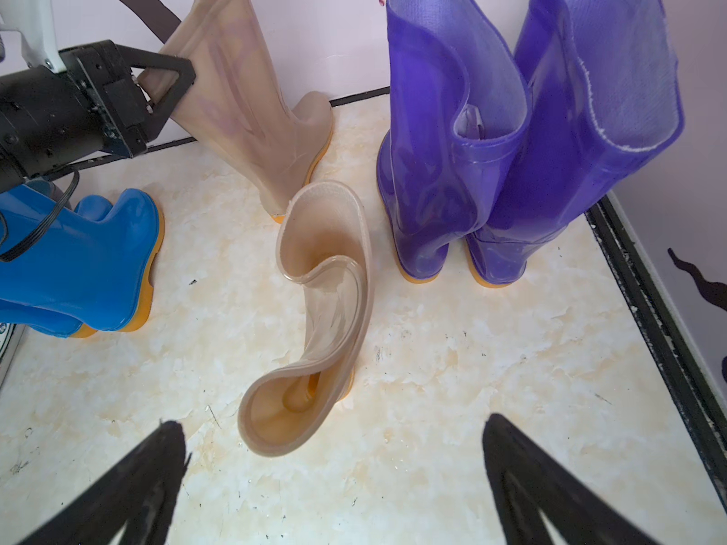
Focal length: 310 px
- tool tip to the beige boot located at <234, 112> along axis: 288 mm
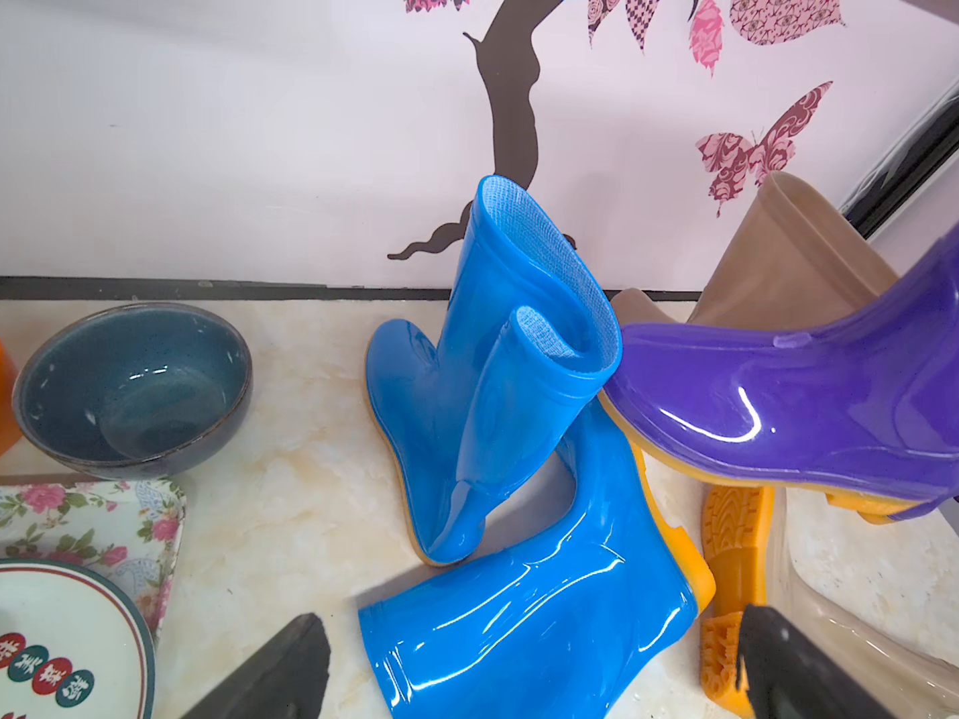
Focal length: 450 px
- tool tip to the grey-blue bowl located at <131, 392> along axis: 265 mm
